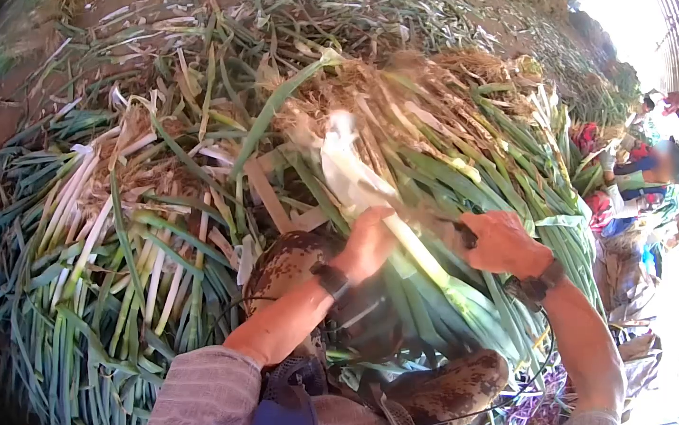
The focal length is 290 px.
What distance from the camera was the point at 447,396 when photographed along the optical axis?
45.4cm

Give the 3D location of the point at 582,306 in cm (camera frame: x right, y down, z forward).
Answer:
(28.7, 12.4, 24.9)

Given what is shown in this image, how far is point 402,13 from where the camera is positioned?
161.2 cm

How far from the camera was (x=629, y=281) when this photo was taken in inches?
53.53

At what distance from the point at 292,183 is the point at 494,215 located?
718 mm

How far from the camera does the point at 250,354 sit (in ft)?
1.137

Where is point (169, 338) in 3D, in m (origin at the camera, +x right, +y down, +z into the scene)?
(-0.466, 0.339, 0.636)

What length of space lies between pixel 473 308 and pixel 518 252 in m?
0.228

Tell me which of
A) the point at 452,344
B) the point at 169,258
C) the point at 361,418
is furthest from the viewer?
the point at 169,258

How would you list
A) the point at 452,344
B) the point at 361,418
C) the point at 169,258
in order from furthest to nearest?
the point at 169,258 → the point at 452,344 → the point at 361,418

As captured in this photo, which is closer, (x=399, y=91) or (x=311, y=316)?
(x=311, y=316)

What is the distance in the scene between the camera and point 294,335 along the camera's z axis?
0.400 metres

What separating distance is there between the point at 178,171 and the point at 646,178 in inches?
81.74

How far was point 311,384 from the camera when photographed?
0.440 meters

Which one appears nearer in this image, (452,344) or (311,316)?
(311,316)

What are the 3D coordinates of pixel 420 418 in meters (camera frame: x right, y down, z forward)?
(0.140, 0.416, 0.460)

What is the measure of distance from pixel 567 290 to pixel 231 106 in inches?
43.52

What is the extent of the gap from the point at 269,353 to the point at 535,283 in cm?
36.5

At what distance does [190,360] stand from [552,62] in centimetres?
460.8

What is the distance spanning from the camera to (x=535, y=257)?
12.29 inches

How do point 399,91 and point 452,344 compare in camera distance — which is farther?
point 399,91

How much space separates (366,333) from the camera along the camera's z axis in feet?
2.021

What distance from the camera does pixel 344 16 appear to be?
1.384 meters
